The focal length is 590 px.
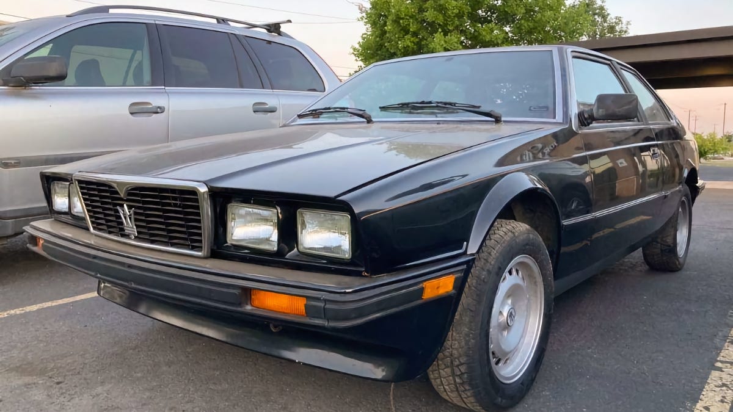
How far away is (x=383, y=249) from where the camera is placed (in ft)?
5.70

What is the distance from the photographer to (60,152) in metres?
3.83

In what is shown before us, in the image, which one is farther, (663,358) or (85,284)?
(85,284)

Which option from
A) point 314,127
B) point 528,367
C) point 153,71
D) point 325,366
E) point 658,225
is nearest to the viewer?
point 325,366

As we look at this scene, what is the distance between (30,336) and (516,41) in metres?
24.6

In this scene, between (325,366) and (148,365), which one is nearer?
(325,366)

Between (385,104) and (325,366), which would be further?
(385,104)

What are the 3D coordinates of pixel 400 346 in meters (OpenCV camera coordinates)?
(0.10, 0.43, 1.79)

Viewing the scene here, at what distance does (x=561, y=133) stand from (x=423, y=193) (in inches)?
45.0

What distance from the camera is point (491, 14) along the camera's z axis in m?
24.8

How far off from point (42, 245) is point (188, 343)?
0.77 meters

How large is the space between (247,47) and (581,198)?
363 cm

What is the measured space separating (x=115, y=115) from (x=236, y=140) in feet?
6.17

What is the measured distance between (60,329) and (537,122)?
2.55 metres

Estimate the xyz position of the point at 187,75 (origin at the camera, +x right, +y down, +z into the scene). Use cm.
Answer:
(-143, -104, 473)

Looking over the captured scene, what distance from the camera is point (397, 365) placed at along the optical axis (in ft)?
5.90

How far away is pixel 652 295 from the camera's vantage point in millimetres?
3721

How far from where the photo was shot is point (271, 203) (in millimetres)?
1845

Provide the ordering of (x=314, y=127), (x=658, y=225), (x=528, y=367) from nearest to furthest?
1. (x=528, y=367)
2. (x=314, y=127)
3. (x=658, y=225)

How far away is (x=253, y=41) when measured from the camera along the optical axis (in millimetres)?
5422

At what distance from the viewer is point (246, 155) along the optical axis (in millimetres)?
2238

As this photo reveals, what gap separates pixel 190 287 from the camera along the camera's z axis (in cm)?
185

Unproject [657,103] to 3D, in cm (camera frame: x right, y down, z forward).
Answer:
(210, -74, 426)
